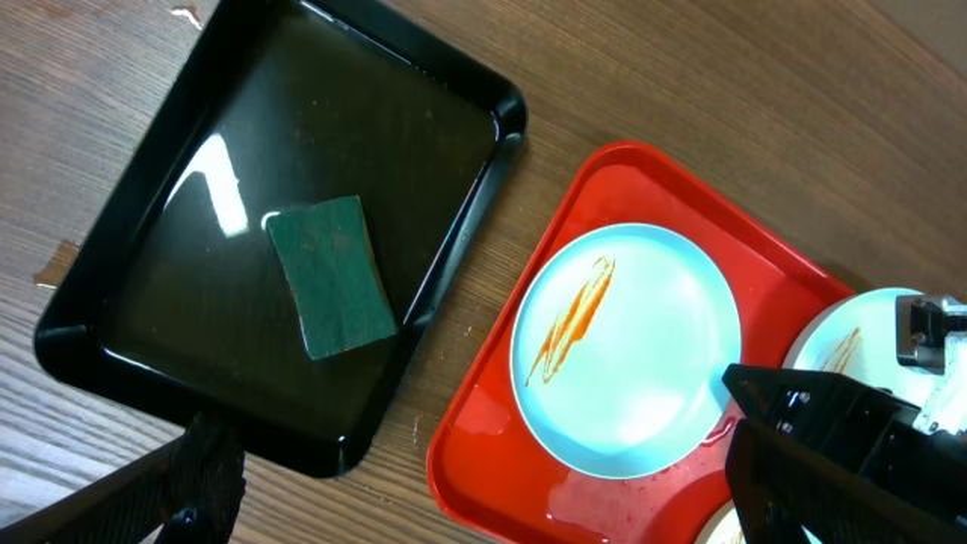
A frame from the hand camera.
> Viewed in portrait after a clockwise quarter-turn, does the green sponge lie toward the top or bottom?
Top.
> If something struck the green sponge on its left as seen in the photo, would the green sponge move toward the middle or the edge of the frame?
The middle.
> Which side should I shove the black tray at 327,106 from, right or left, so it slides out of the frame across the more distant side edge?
Left.
